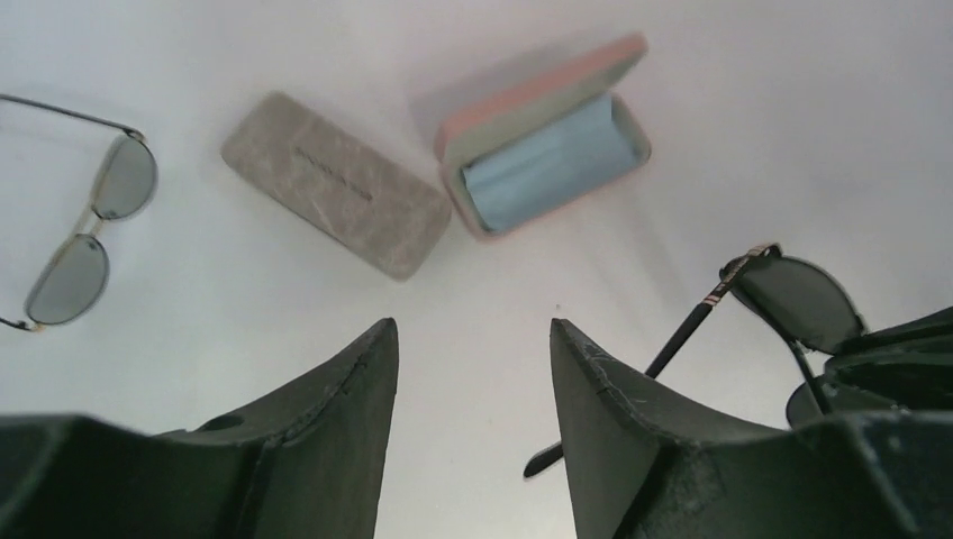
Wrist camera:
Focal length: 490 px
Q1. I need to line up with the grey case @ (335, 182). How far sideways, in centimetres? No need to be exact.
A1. 10 centimetres left.

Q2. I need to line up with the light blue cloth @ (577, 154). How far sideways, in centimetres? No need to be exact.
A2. 8 centimetres right.

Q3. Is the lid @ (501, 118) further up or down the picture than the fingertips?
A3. Up.

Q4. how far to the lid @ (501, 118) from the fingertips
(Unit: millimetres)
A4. About 204 millimetres.

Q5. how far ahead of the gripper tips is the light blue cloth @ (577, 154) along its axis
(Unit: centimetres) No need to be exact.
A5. About 24 centimetres.

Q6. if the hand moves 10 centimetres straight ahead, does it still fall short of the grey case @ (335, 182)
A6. Yes.

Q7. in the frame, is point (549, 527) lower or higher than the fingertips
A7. Lower.

